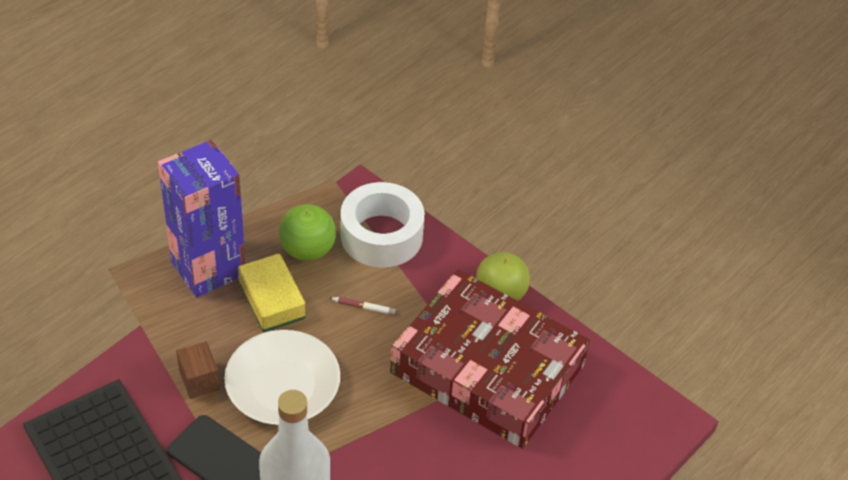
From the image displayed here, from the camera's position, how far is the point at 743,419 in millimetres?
2636

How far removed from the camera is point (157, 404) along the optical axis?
5.885ft

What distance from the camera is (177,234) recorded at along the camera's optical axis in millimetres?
1854

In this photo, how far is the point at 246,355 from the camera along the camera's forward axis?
1829 mm

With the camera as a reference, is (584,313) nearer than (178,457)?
No

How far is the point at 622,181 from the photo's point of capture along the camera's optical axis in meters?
3.016

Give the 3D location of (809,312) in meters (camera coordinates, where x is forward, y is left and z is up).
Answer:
(2.810, -0.762, -0.143)

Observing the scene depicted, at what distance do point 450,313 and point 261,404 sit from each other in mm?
268

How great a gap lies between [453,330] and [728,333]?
1.100 metres

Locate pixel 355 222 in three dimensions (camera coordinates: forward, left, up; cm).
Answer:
(194.3, 9.4, 2.4)

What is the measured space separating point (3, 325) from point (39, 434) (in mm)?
1012

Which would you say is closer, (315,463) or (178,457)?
(315,463)

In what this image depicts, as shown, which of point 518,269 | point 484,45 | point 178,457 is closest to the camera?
point 178,457

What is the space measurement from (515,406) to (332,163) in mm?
1349

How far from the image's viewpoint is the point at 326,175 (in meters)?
2.985

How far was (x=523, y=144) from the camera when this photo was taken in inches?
121.00

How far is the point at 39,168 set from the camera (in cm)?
295.8

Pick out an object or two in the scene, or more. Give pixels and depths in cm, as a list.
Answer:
- box (203, 216): 179.8 cm
- phone (215, 452): 174.2 cm
